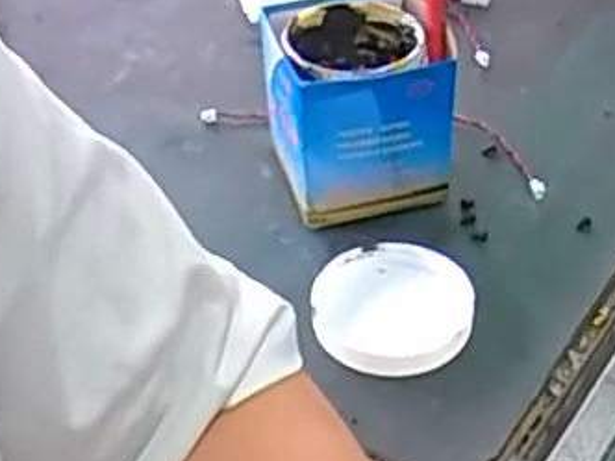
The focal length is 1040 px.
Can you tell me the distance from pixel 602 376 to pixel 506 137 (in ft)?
0.703

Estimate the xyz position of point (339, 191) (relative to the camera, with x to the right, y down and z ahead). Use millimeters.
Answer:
(19, -23, 612)

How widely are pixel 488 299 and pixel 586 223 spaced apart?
9.3 cm

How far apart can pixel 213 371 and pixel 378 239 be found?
292mm

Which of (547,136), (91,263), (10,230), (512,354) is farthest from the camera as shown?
(547,136)

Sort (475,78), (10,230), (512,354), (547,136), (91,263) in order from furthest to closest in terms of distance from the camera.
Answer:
1. (475,78)
2. (547,136)
3. (512,354)
4. (91,263)
5. (10,230)

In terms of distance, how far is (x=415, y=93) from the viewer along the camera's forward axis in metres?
0.589

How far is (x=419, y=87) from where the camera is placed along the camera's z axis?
0.586m

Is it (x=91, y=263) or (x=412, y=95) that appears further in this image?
(x=412, y=95)

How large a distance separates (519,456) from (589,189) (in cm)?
21.2

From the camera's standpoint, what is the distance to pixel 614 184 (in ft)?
2.130

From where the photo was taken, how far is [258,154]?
0.702 m

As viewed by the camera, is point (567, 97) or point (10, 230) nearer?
point (10, 230)

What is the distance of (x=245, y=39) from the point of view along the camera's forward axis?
802mm

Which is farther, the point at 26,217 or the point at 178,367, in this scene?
the point at 178,367

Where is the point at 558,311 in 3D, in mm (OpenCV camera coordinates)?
(139, 45, 566)

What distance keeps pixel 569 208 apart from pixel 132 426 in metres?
0.405

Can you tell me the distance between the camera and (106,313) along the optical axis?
294mm

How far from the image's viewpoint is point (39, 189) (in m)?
0.273

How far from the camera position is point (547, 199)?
0.642 m

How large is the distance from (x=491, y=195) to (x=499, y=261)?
57mm

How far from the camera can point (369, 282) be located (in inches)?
23.38

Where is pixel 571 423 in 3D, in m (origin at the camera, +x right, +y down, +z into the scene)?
(0.132, 0.096, 0.509)
